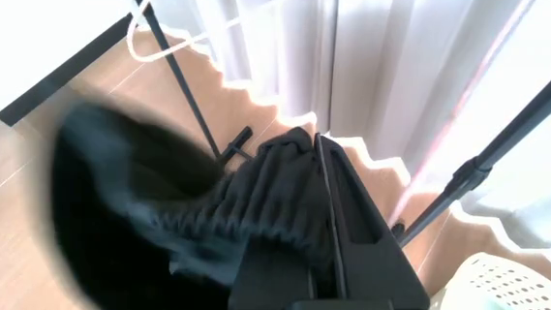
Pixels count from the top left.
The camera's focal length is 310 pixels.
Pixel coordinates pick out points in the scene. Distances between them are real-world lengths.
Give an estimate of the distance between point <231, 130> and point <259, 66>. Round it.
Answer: Around 0.33 m
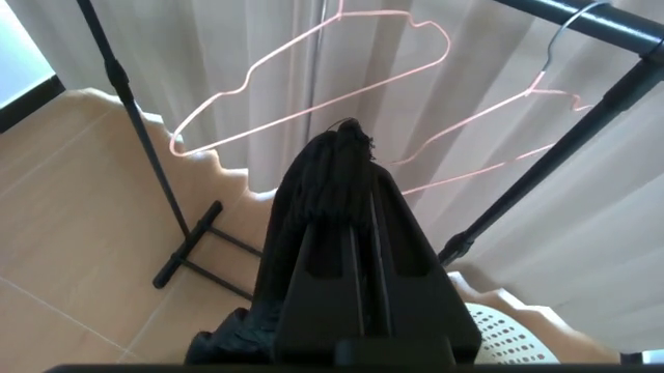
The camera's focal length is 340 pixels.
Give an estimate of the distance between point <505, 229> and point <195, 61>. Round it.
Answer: Around 1.16 m
